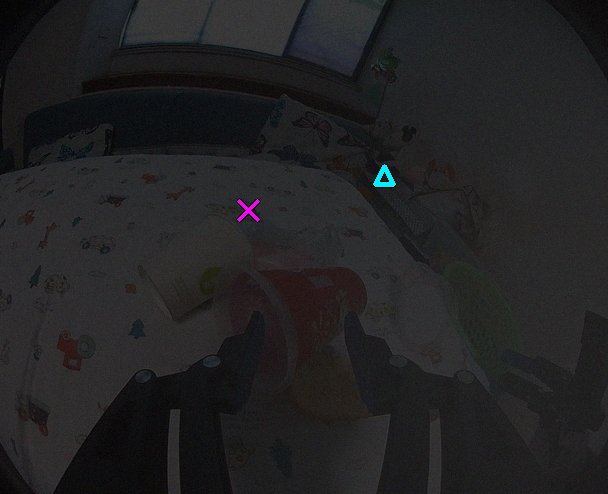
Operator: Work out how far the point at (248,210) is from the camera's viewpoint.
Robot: 12.9 inches
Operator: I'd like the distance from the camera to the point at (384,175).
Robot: 48.1 inches
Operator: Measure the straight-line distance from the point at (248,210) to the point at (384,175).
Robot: 43.2 inches
